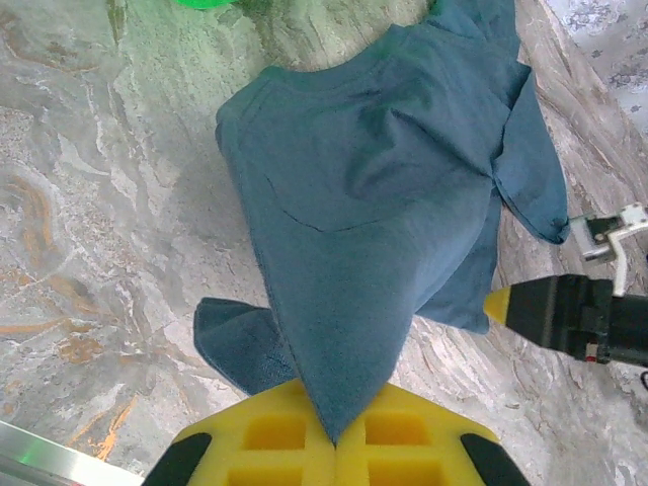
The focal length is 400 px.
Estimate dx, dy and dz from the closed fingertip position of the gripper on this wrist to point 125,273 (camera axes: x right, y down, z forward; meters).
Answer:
(-0.141, -0.014, 0.178)

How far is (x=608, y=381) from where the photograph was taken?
529 millimetres

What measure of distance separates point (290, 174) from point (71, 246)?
15.8 cm

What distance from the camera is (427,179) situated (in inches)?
14.71

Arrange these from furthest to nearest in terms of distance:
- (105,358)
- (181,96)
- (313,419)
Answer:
(181,96) → (105,358) → (313,419)

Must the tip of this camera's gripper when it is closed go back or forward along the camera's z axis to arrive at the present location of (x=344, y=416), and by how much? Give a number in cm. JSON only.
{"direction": "back", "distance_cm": 2.5}

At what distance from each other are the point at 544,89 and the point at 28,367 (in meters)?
0.619

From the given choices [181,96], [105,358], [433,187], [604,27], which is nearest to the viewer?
[105,358]

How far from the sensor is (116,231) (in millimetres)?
271

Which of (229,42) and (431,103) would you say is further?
(431,103)

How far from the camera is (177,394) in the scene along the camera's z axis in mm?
280

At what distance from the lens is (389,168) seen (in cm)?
35.3

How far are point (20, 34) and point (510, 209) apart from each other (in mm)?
461

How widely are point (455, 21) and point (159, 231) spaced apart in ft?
1.231

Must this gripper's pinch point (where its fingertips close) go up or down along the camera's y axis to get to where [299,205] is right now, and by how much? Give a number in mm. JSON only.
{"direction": "up", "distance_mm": 65}

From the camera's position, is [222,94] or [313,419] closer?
[313,419]

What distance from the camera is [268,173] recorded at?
30.1 centimetres

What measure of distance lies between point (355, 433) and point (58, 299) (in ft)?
0.849

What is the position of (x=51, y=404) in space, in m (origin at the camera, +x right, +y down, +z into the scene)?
(-0.173, 0.100, 0.245)

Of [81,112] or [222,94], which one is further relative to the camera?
[222,94]

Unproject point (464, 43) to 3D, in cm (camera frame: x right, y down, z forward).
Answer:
(14.7, -21.8, 42.8)

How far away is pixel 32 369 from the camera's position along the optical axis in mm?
242

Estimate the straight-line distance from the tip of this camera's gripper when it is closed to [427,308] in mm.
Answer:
306

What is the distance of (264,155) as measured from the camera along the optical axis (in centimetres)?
30.3

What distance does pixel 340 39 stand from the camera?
37.5cm

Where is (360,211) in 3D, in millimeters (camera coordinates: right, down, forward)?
(26, -27, 328)

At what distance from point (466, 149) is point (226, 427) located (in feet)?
1.252
